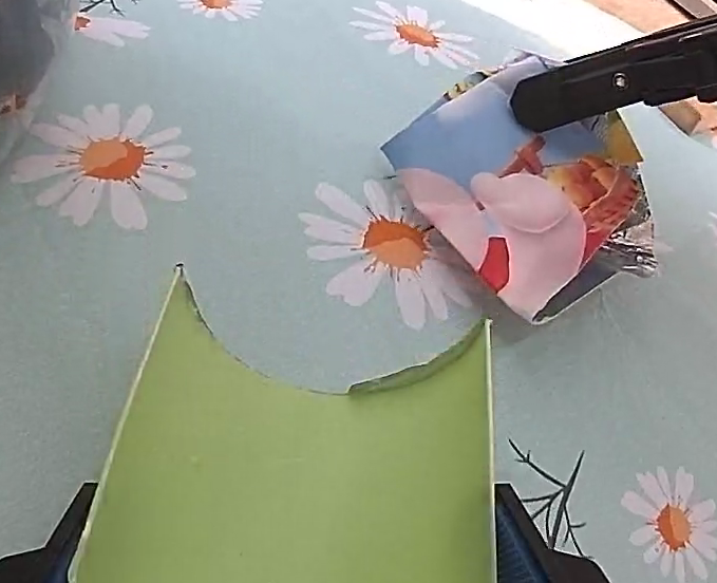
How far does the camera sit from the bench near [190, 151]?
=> Approximately 21.4 cm
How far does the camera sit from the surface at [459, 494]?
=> Approximately 11.5 cm
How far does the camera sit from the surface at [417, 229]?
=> Approximately 22.2 cm
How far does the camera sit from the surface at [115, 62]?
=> Approximately 23.6 cm
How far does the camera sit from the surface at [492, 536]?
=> Approximately 10.3 cm
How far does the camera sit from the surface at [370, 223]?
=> Approximately 21.7 cm
